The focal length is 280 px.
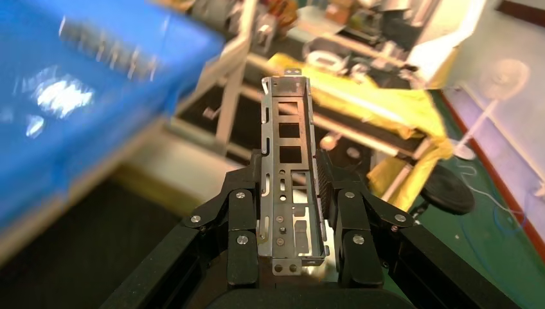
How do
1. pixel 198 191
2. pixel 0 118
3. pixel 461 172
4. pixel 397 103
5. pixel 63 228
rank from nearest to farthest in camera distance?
pixel 0 118, pixel 63 228, pixel 198 191, pixel 397 103, pixel 461 172

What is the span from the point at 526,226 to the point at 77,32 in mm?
4068

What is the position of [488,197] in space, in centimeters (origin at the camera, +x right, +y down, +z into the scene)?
(256.1, 47.5, 329.1)

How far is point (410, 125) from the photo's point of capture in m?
0.926

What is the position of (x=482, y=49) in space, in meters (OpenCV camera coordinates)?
(3.497, -1.817, 4.631)

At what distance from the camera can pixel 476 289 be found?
0.257 ft

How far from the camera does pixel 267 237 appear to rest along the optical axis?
14.4cm

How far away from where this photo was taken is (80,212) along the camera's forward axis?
1.332 feet

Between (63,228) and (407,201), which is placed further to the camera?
(407,201)

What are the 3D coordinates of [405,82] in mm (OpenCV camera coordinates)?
(611, -349, 1282)

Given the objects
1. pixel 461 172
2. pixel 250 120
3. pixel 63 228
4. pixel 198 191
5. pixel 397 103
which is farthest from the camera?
pixel 461 172

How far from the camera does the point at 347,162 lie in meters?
1.381

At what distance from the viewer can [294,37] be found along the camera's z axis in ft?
4.411

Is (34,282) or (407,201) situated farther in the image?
(407,201)

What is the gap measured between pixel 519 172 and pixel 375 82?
3.406 metres

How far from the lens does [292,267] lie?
0.449ft

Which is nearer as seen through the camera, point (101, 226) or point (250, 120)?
point (101, 226)

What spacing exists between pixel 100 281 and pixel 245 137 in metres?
0.939

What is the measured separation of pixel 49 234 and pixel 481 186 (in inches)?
165.30

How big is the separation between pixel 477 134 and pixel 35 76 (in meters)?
5.261

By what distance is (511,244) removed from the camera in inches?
108.19

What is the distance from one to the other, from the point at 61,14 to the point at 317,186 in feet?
1.239

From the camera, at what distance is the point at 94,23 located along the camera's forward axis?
1.073 feet
